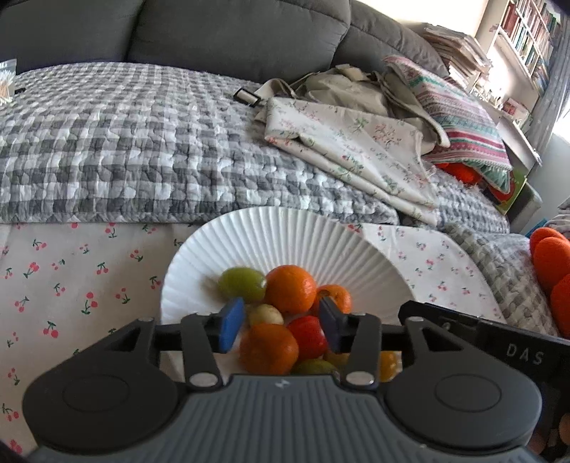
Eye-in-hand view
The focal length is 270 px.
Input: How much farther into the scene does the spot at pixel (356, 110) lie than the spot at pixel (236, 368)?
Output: Around 0.298 m, I think.
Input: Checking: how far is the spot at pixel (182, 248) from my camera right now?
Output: It's roughly 0.185 m from the lens.
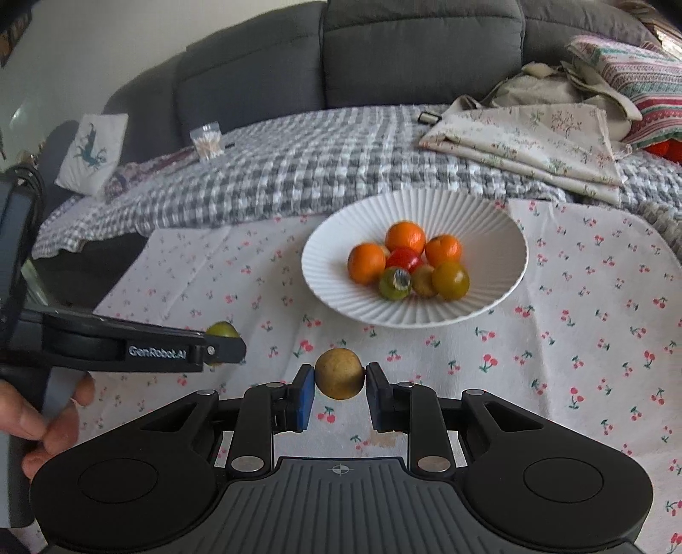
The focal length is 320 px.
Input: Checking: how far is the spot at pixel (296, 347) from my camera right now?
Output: It's roughly 0.276 m from the lens.
